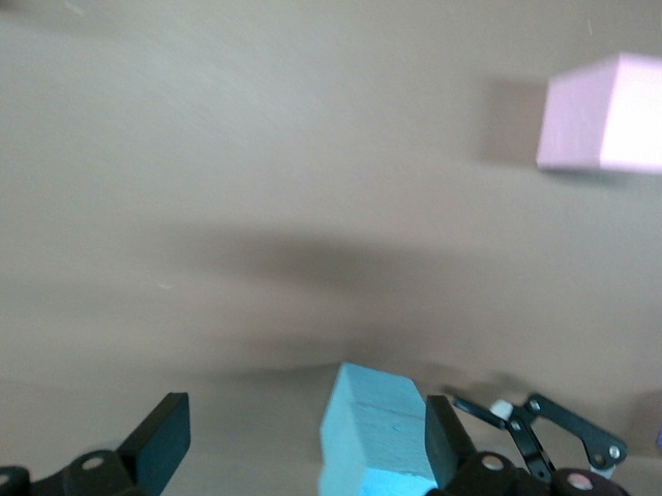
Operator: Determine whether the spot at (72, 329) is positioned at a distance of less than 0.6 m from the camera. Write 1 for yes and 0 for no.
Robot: 1
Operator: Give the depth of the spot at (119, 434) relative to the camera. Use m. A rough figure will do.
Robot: 0.31
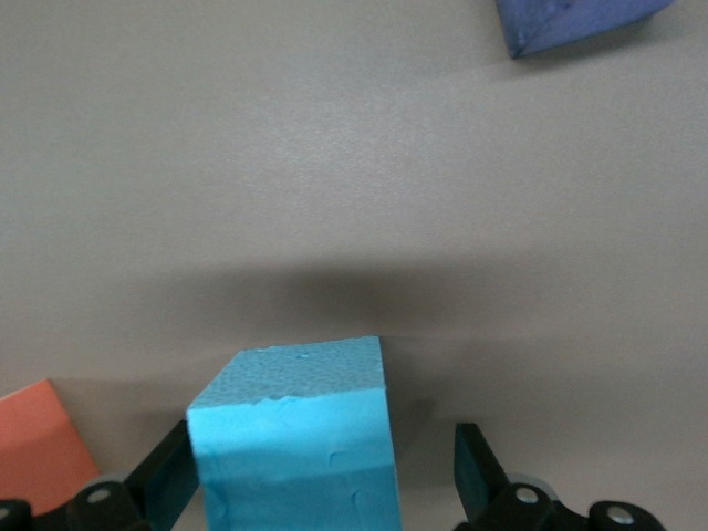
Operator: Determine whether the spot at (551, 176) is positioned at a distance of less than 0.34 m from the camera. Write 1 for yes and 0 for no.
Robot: 1
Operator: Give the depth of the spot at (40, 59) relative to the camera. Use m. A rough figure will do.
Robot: 0.17
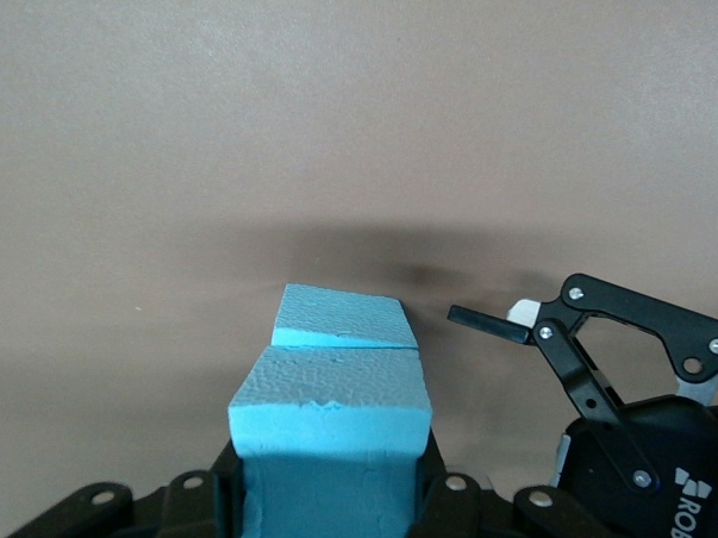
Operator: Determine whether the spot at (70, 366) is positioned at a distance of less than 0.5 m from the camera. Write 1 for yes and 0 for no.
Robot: 1
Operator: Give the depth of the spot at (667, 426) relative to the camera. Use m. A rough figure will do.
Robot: 0.15
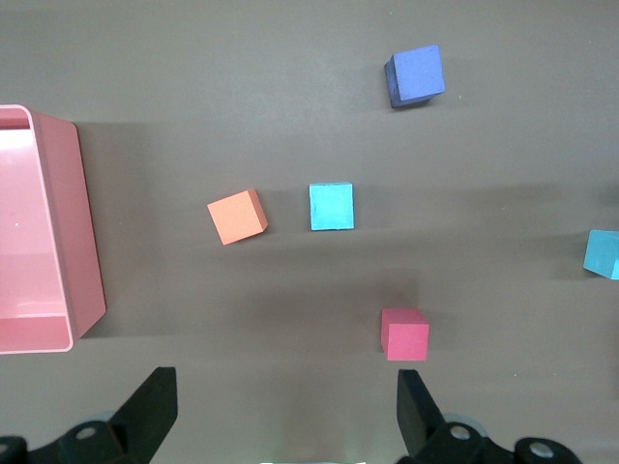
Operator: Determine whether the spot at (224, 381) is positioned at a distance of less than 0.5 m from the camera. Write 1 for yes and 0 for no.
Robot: 0
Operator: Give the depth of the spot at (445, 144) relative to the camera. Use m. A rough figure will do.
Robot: 0.55
